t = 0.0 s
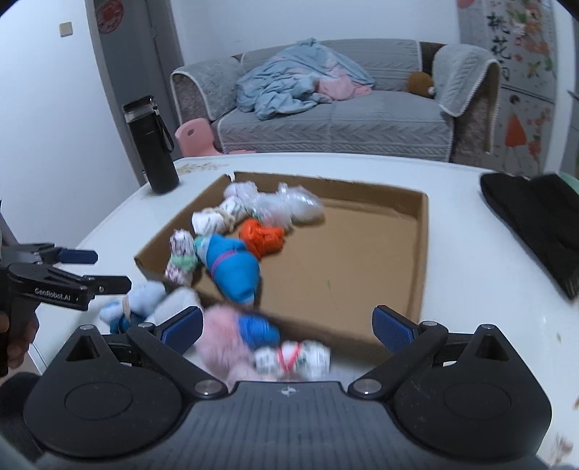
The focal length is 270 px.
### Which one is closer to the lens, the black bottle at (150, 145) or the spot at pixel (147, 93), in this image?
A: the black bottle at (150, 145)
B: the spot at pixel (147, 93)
A

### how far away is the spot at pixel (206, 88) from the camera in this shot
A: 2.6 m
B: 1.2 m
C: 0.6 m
B

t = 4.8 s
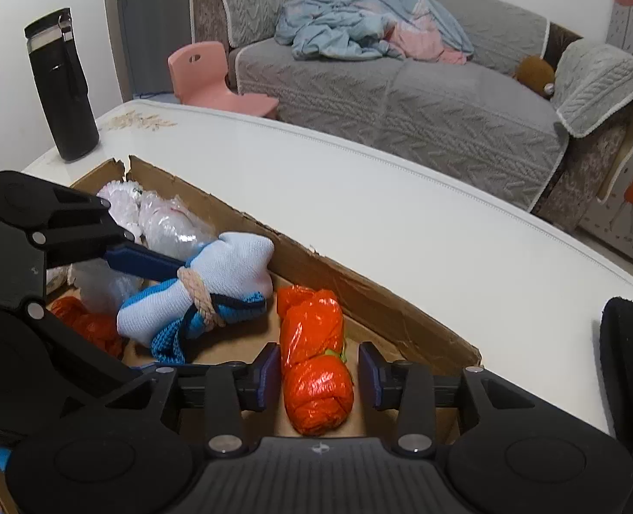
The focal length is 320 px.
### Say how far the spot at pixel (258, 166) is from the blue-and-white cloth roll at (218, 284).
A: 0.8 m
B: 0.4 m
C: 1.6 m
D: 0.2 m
D

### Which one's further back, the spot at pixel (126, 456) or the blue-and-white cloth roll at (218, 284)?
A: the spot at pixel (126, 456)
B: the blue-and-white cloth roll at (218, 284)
B

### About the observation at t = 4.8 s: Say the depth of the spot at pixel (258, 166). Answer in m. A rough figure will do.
0.3 m

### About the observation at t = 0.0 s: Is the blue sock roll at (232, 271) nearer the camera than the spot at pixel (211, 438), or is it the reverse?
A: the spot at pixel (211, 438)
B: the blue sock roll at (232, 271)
A

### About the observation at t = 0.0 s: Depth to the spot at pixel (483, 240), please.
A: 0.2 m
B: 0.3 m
B

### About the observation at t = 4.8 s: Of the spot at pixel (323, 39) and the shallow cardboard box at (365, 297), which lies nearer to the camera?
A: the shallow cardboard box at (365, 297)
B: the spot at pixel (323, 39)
A

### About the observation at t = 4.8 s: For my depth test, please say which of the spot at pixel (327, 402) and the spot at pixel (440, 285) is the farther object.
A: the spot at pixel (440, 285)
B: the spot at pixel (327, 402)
A

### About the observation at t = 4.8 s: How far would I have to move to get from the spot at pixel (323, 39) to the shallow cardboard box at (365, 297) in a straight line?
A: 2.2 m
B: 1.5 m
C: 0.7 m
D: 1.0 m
D

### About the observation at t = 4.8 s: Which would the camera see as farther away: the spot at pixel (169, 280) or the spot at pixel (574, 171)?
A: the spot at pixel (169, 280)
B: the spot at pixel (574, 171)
B

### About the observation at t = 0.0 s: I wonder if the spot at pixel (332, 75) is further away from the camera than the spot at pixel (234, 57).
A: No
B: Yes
A

